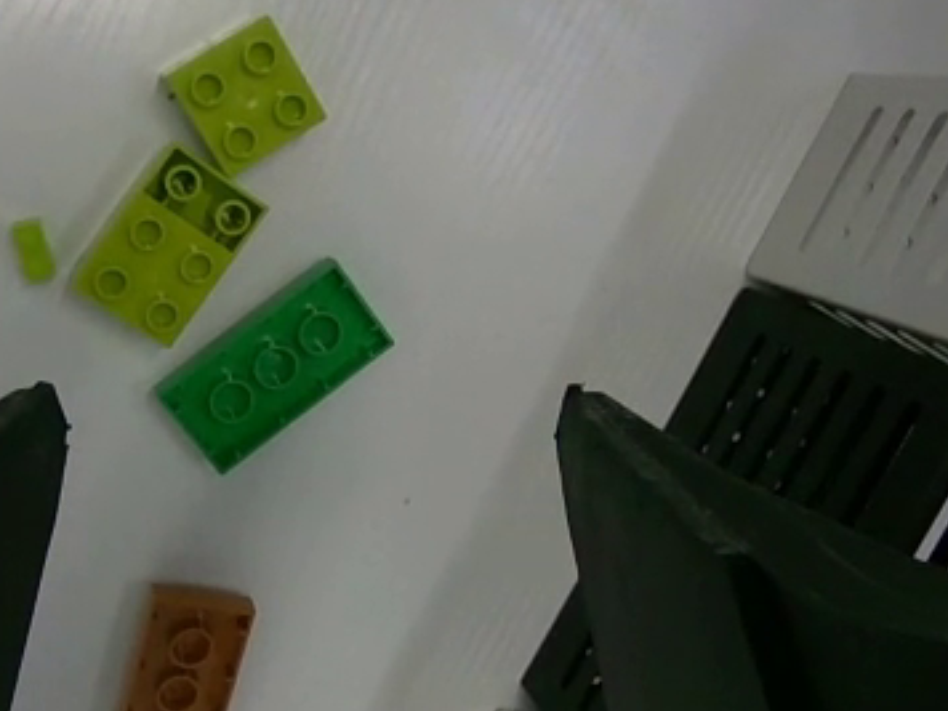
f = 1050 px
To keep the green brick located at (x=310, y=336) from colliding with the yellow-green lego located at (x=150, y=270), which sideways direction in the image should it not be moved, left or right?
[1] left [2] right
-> 1
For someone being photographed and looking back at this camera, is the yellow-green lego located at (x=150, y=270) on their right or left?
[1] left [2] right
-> 2
